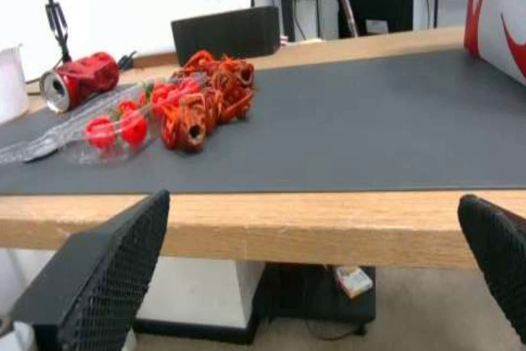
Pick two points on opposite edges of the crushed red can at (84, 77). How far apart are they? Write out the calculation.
Actual size ≈ 13.7 cm
Edges: (43, 98), (116, 61)
Size in pixels = √((116 - 43)² + (98 - 61)²) = 82 px
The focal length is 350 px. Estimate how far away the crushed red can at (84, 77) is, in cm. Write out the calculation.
Distance from the camera = focal length × actual size / size in pixels = 350 × 13.7 / 82 = 58.5 cm
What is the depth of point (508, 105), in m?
0.312
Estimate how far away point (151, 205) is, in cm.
10.5
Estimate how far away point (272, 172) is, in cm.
27.8
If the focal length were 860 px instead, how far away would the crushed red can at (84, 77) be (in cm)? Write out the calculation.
Distance from the camera = focal length × actual size / size in pixels = 860 × 13.7 / 82 = 143.7 cm
